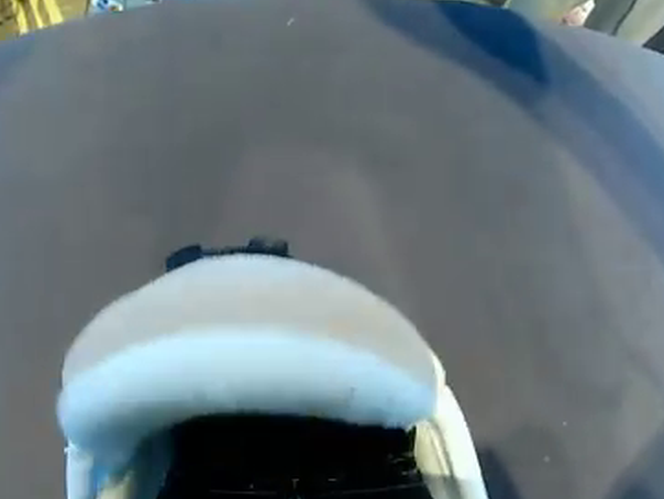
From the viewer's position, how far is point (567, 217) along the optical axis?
0.626ft

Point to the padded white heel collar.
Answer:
(246, 356)

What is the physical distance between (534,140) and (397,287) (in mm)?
130

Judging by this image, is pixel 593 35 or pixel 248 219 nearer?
pixel 248 219

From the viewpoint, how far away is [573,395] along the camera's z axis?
0.160 m

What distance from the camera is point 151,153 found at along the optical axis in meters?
0.164

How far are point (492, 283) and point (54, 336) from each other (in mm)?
197

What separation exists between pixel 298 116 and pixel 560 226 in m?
0.153

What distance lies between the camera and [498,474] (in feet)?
0.471

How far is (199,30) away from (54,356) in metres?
0.192

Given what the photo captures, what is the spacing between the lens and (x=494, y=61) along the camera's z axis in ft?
0.724

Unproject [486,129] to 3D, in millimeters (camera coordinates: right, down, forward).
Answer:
(89, -65, 199)

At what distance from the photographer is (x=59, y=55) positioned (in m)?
0.173

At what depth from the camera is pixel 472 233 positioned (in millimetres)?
177

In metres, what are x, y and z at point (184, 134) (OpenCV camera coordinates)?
(-0.070, -0.054, 0.169)

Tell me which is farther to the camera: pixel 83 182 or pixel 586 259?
pixel 586 259

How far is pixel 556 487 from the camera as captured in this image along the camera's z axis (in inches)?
5.68

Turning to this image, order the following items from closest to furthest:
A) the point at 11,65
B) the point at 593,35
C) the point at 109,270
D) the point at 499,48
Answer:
1. the point at 109,270
2. the point at 11,65
3. the point at 499,48
4. the point at 593,35
